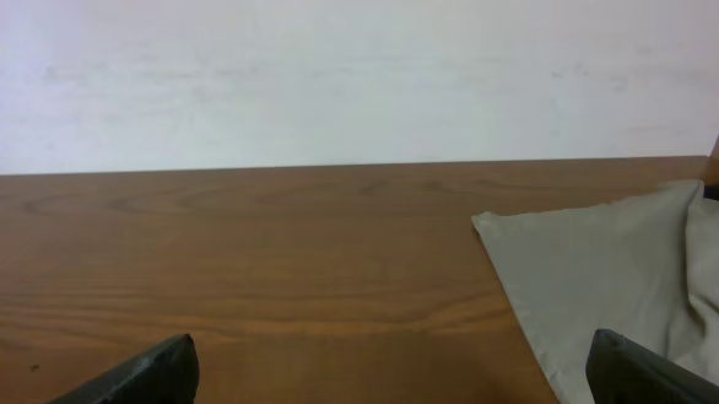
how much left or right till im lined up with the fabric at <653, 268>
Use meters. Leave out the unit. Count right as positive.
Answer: 0.249
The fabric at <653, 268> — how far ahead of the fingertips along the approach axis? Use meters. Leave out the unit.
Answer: 0.252
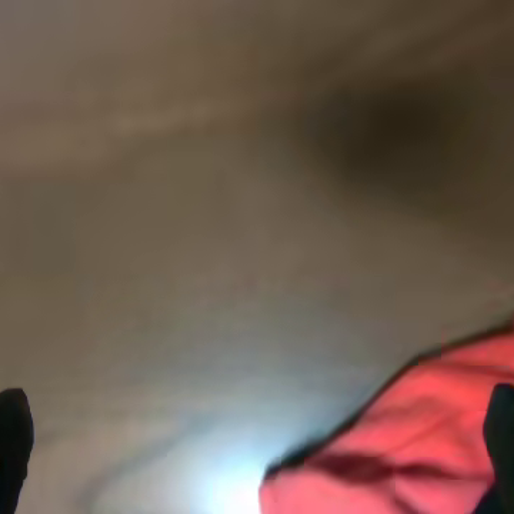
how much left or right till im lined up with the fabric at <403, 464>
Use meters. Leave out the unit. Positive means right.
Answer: 0.077
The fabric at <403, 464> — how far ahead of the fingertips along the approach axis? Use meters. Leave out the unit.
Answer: 0.101
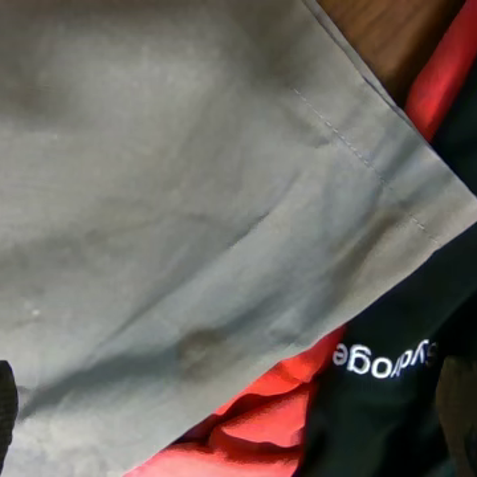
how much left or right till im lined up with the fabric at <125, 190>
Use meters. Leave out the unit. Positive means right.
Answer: -0.040
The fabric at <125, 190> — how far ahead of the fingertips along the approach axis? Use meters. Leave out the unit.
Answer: 0.094
